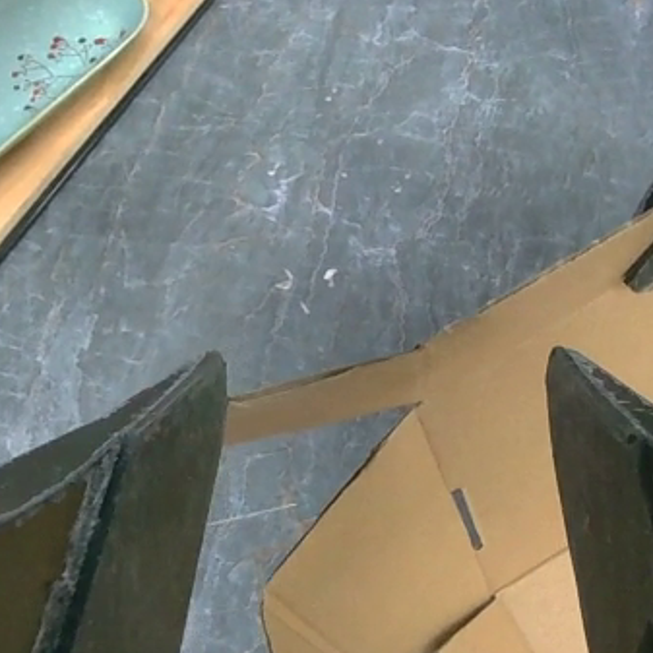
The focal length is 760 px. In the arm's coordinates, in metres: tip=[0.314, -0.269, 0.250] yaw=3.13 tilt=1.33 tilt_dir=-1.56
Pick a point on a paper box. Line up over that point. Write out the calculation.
Paper box: at (448, 551)
Going straight down, the gripper lands at: (409, 457)
Gap right in the picture ≈ 0.010 m
Gap up in the picture ≈ -0.019 m
Picture right, in the arm's axes = (cos(yaw), sin(yaw)) = (cos(3.13), sin(3.13)) = (-1.000, 0.012)
Picture up, in the arm's axes = (-sin(yaw), cos(yaw)) = (-0.012, -1.000)
Move = gap right * picture right + gap up * picture up = 0.010 * (-1.000, 0.012) + (-0.019) * (-0.012, -1.000) = (-0.010, 0.019) m
New position = tip + move = (0.314, -0.269) + (-0.010, 0.019) = (0.304, -0.250) m
Distance to move = sqrt((-0.010)^2 + 0.019^2) = 0.021 m
Lined up before the move (within 0.02 m)? 0.021 >= 0.02, so no
